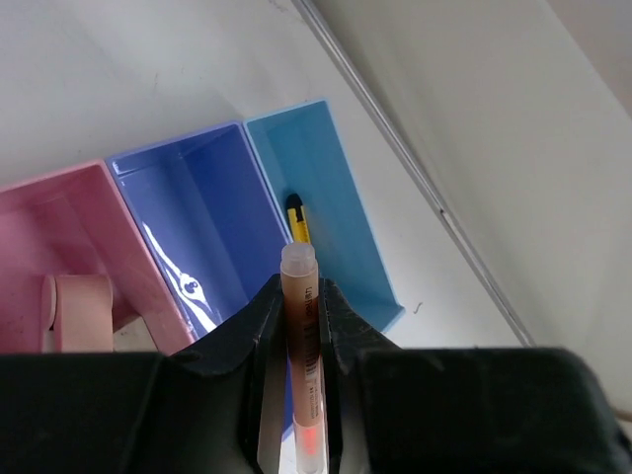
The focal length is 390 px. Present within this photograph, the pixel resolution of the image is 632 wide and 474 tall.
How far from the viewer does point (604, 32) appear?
1.000 feet

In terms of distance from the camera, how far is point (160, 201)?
0.24 m

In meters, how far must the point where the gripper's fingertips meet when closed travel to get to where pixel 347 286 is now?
0.17

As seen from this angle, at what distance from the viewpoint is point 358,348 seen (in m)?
0.08

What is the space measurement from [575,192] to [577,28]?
0.18 meters

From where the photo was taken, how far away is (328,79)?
1.222 ft

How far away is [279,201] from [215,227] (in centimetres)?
6.4

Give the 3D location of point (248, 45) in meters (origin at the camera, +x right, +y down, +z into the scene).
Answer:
(-0.057, -0.159, 0.310)

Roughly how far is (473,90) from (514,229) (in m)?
0.21

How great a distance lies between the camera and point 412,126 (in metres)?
0.46

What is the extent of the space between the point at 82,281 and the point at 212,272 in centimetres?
8.7

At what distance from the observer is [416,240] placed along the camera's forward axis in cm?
44.8

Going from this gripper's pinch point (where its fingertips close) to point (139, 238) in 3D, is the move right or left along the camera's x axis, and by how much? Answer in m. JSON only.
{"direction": "left", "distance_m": 0.074}

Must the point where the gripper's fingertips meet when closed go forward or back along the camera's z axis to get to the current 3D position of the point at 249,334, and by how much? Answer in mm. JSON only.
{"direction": "back", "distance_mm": 60}

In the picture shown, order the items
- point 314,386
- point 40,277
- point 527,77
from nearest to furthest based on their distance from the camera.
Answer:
point 314,386 → point 40,277 → point 527,77

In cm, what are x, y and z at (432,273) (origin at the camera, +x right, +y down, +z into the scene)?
(13.7, 3.7, 46.7)

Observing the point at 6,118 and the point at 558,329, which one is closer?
the point at 6,118

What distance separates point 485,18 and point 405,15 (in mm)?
73

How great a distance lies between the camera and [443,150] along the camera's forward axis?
1.524 ft

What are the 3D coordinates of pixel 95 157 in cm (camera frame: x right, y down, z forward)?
(-13.2, -5.0, 22.6)

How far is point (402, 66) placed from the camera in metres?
0.41

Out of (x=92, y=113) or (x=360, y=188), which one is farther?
(x=360, y=188)

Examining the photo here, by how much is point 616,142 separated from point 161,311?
0.41 m

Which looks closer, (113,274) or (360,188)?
(113,274)

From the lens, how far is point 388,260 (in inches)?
16.10

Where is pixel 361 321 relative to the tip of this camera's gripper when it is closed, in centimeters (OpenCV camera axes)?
(1.7, 0.4, -5.1)

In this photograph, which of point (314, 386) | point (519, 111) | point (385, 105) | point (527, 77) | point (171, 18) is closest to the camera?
point (314, 386)
